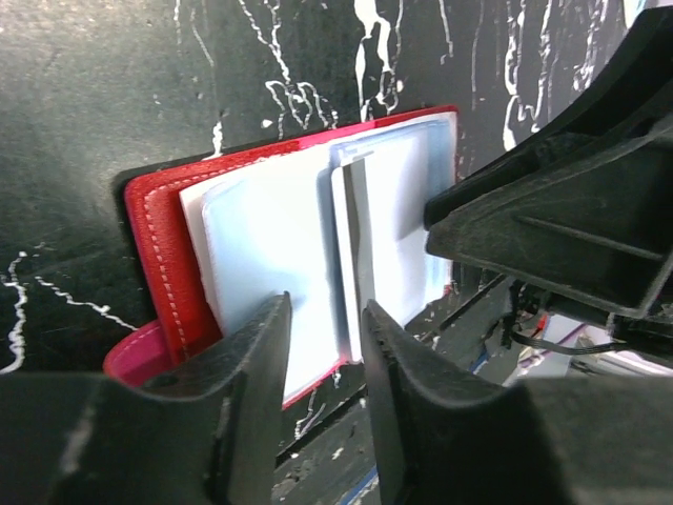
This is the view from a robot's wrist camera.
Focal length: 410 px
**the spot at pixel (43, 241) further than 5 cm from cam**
yes

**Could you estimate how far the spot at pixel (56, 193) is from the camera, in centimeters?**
~9.4 cm

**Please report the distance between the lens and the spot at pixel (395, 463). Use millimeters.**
~81 mm

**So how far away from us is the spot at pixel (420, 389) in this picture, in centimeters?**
~6.9 cm

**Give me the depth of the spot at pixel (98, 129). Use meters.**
~0.097 m

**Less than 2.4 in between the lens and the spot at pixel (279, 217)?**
no

